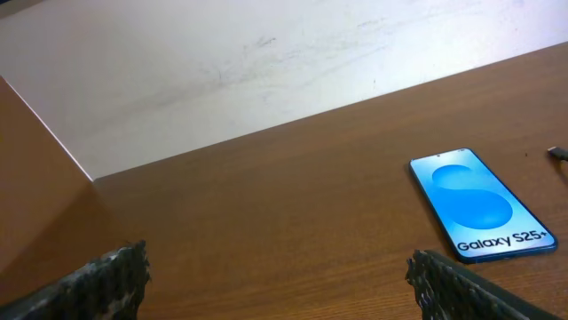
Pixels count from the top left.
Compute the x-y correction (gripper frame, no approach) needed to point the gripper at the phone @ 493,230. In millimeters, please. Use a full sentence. To center the phone @ 493,230 on the tool axis, the gripper moves 189 mm right and 98 mm down.
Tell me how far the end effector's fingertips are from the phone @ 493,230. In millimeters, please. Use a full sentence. From the end effector fingertips to the phone @ 493,230 it is 251 mm.
